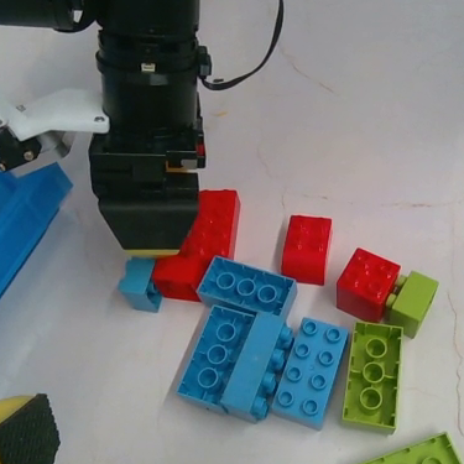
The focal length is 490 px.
Which way should a wrist camera swing, left or right, to re-center its view from the lime brick located at x=374, y=369 to the light blue brick located at x=250, y=389? left
If someone at the camera is told to take the leftmost of the two, which do they pick, the light blue brick located at x=250, y=389 or the lime brick located at x=374, y=369? the light blue brick
